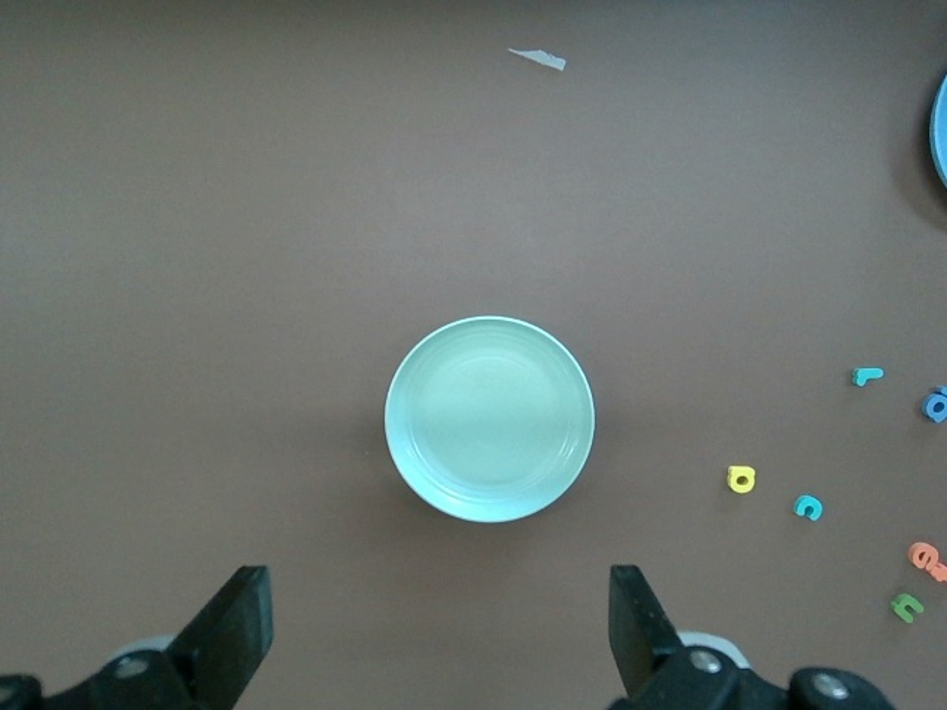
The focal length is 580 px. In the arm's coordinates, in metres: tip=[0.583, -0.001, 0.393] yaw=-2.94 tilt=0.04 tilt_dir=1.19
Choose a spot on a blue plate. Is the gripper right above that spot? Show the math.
Blue plate: pixel (489, 407)
Going straight down, the gripper lands at: (477, 375)
Gap right in the picture ≈ 0.011 m
Gap up in the picture ≈ -0.032 m
Picture right, in the arm's axes = (cos(yaw), sin(yaw)) = (cos(-2.94), sin(-2.94)) = (-0.980, -0.200)
Picture up, in the arm's axes = (-sin(yaw), cos(yaw)) = (0.200, -0.980)
Move = gap right × picture right + gap up × picture up = 0.011 × (-0.980, -0.200) + (-0.032) × (0.200, -0.980) = (-0.017, 0.029) m
New position = tip + move = (0.583, -0.001) + (-0.017, 0.029) = (0.566, 0.028) m
Distance to move = √((-0.017)² + 0.029²) = 0.034 m
Lined up (within 0.02 m)? 0.034 ≥ 0.02, so no
